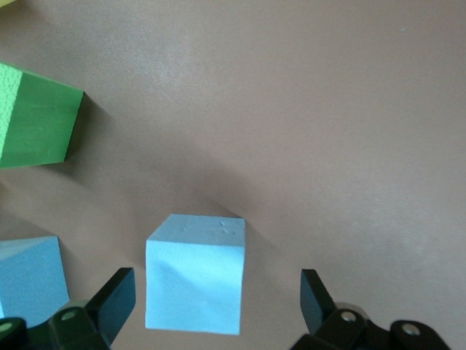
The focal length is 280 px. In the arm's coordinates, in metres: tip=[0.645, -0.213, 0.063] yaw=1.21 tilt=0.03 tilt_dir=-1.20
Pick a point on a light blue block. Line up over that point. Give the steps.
Light blue block: pixel (194, 253)
Spot straight below the gripper: (218, 279)
Gap right in the image: about -0.014 m
Gap up in the image: about 0.017 m
Image right, in the arm's axes = (cos(yaw), sin(yaw)) = (cos(1.21), sin(1.21)) = (0.353, 0.936)
Image up, in the arm's axes = (-sin(yaw), cos(yaw)) = (-0.936, 0.353)
Move = gap right * image right + gap up * image up = -0.014 * (0.353, 0.936) + 0.017 * (-0.936, 0.353) = (-0.021, -0.007) m
Target = tip + move = (0.645, -0.213) + (-0.021, -0.007) = (0.624, -0.220) m
Length of the move = sqrt((-0.021)^2 + (-0.007)^2) = 0.022 m
Lined up before moving (within 0.02 m)? 0.022 >= 0.02, so no
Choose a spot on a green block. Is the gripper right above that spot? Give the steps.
Green block: pixel (39, 107)
Spot straight below the gripper: (218, 279)
Gap right in the image: about -0.116 m
Gap up in the image: about 0.108 m
Image right, in the arm's axes = (cos(yaw), sin(yaw)) = (cos(1.21), sin(1.21)) = (0.353, 0.936)
Image up, in the arm's axes = (-sin(yaw), cos(yaw)) = (-0.936, 0.353)
Move = gap right * image right + gap up * image up = -0.116 * (0.353, 0.936) + 0.108 * (-0.936, 0.353) = (-0.142, -0.070) m
Target = tip + move = (0.645, -0.213) + (-0.142, -0.070) = (0.503, -0.283) m
Length of the move = sqrt((-0.142)^2 + (-0.070)^2) = 0.158 m
Lined up (within 0.02 m)? 0.158 >= 0.02, so no
